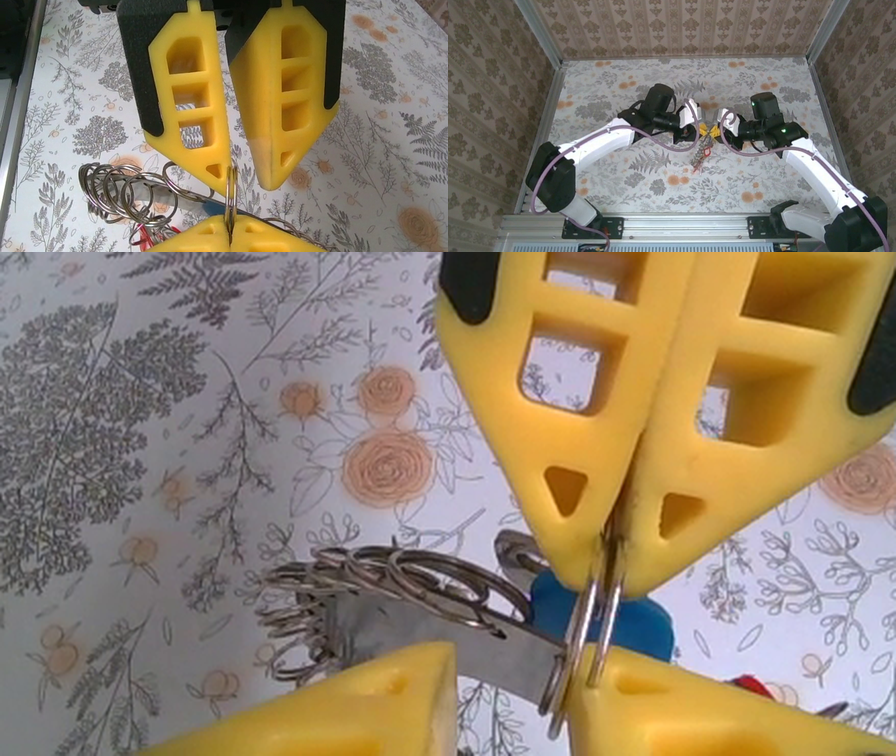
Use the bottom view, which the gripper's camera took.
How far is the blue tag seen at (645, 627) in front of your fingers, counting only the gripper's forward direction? Approx. 0.017 m.
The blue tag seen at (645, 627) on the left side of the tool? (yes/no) No.
